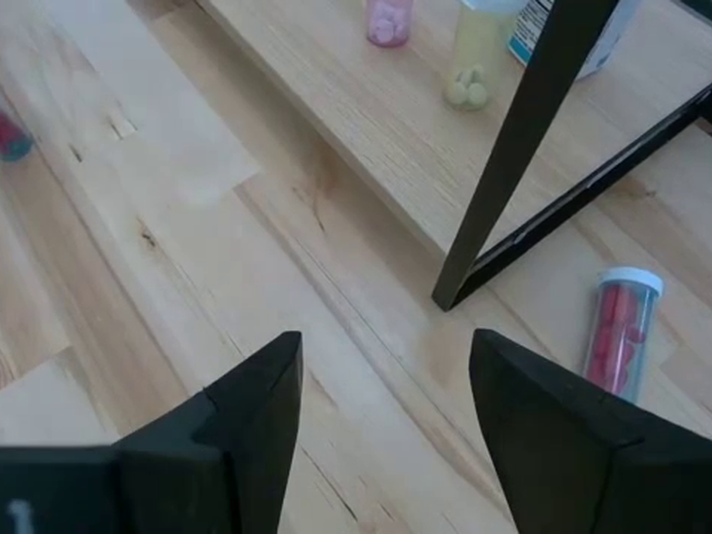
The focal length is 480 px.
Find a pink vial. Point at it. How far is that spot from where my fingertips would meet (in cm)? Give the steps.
Where the fingertips would meet: at (389, 351), depth: about 10.9 cm
Pink vial: at (393, 31), depth: about 24.2 cm
Forward = object depth - fingertip depth = 24.2 - 10.9 = 13.3 cm
Right of the fingertips: about 1.5 cm
Down from the fingertips: about -13.9 cm
Total distance = sqrt(forward^2 + right^2 + down^2) = sqrt(13.3^2 + 1.5^2 + (-13.9)^2) = 19.3 cm
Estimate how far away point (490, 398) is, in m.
0.092
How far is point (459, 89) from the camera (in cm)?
22.3
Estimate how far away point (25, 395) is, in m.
0.226
